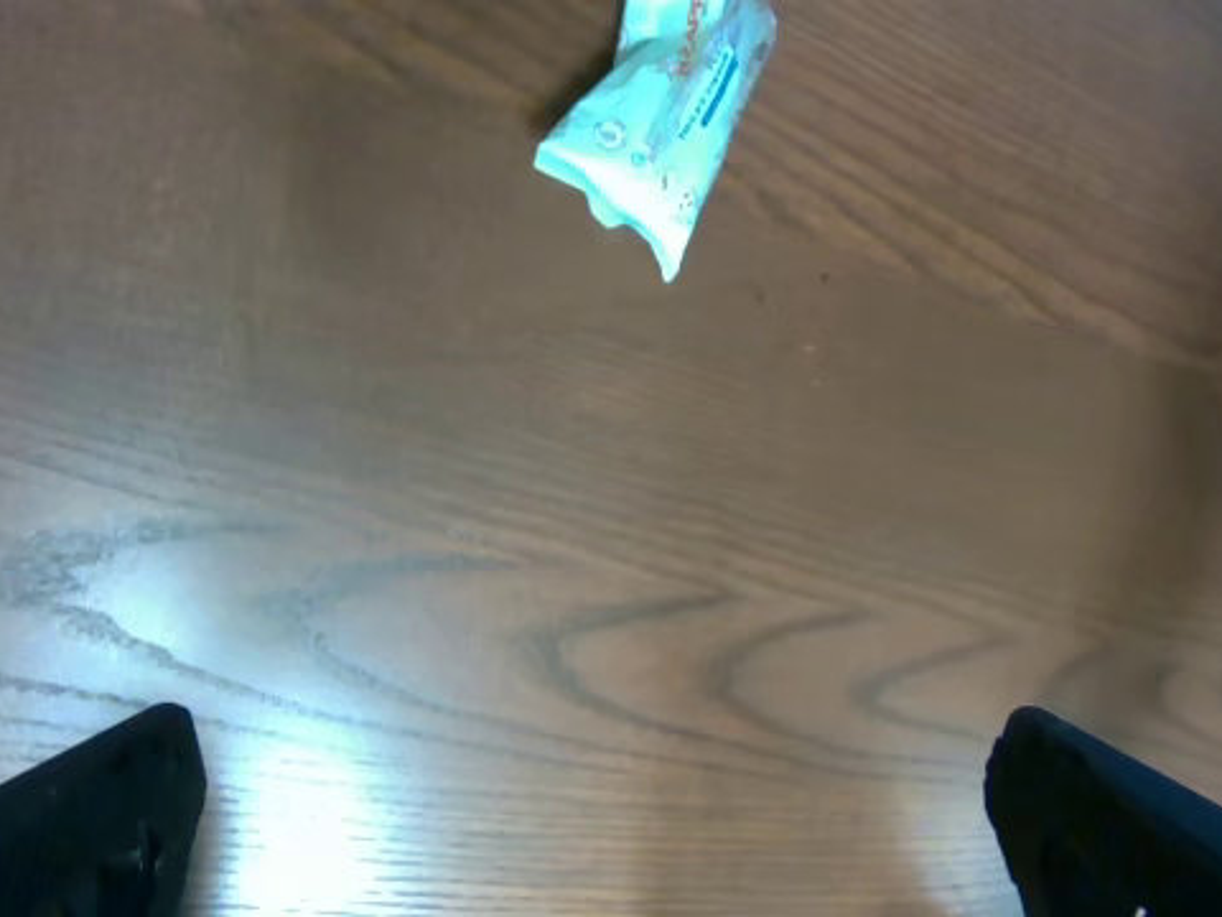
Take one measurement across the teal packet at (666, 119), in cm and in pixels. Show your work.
Actual size: about 6.1 cm
Opposite edges: (593, 89), (727, 145)
Apparent size = sqrt((727 - 593)^2 + (145 - 89)^2) = 145 px
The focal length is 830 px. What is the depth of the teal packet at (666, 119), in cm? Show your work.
Depth = focal length * actual size / apparent size = 830 * 6.1 / 145 = 34.9 cm
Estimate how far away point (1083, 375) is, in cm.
48.2
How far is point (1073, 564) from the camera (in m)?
0.50
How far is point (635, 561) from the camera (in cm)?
39.6
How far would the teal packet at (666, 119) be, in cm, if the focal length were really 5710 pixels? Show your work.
Depth = focal length * actual size / apparent size = 5710 * 6.1 / 145 = 240.2 cm
